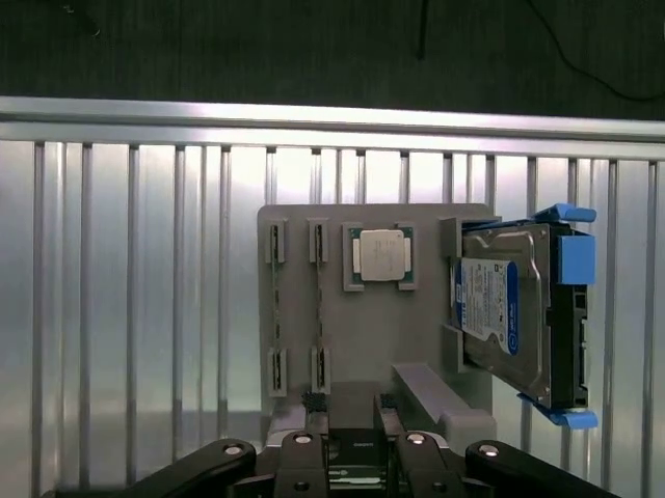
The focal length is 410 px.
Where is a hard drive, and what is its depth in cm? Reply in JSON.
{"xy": [521, 275], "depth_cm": 24.2}
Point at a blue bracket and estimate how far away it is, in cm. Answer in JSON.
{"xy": [583, 419], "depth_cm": 20.9}
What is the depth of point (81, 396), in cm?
35.3
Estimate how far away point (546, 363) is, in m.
0.22
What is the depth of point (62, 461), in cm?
35.3
